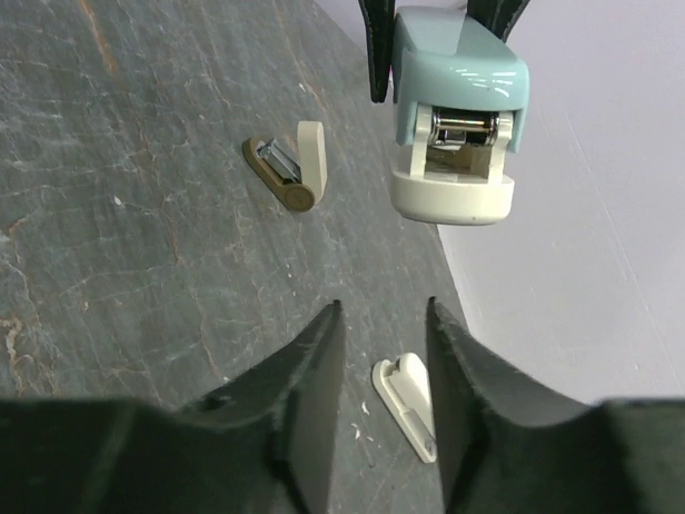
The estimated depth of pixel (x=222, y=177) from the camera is 0.33 m.
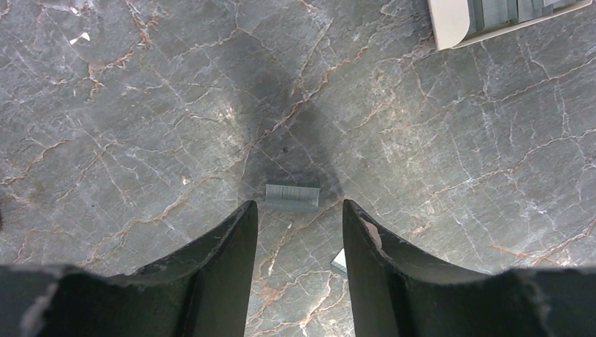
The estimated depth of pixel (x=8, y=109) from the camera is 0.14 m.
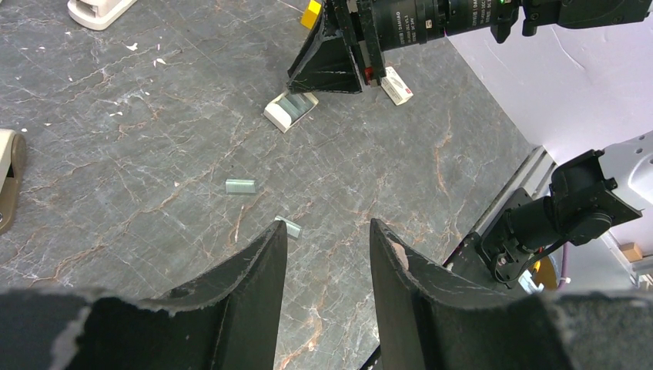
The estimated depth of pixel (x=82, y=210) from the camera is 0.23 m.
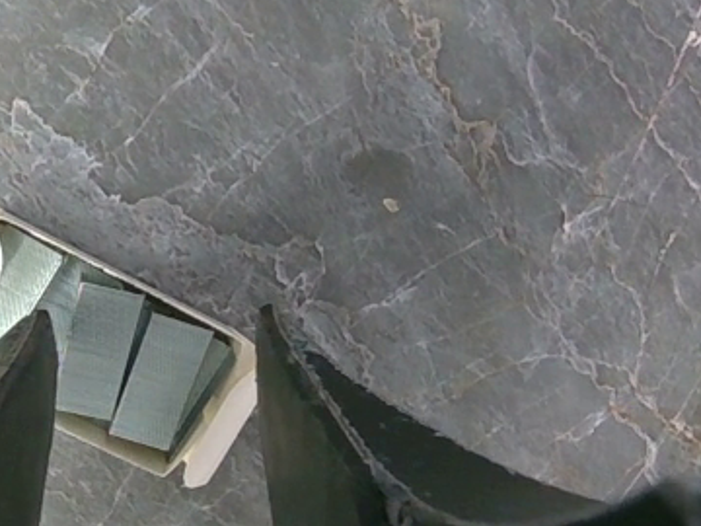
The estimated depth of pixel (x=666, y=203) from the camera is 0.19 m.
